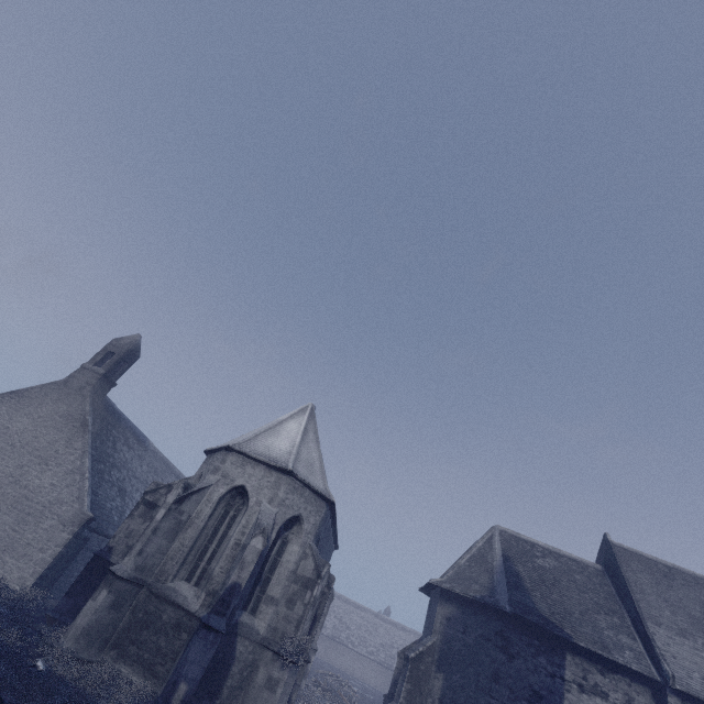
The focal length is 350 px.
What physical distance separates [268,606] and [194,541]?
3.65 m

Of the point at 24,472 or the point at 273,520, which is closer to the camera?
the point at 273,520

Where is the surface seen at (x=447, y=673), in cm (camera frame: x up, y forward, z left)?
(-1420, 1554, -420)

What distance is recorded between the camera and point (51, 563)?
48.8 ft

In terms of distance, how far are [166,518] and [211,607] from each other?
131 inches

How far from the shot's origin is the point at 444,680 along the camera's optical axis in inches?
607

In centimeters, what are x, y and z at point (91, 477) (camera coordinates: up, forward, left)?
(-646, 1806, 1335)

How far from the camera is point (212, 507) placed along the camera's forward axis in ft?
44.6

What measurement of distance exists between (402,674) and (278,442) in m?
11.9

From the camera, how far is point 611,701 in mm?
14047

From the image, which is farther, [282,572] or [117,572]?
[282,572]

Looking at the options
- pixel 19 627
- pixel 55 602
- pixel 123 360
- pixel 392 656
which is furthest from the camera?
pixel 392 656

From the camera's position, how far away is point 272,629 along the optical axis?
12.8 m

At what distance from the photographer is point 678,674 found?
14.1 m

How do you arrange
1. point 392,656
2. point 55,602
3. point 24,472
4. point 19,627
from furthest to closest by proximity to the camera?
point 392,656, point 24,472, point 55,602, point 19,627

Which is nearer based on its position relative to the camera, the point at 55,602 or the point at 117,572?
the point at 117,572

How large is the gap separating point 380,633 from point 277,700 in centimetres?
5975

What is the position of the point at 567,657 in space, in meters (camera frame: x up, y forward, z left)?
(-12.89, 14.87, -9.08)

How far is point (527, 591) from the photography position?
55.2 feet

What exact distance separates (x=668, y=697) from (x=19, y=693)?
21154mm

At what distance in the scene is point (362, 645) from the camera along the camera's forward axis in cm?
5538

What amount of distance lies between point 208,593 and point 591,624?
1668 cm

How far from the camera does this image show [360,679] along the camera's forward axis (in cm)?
5222
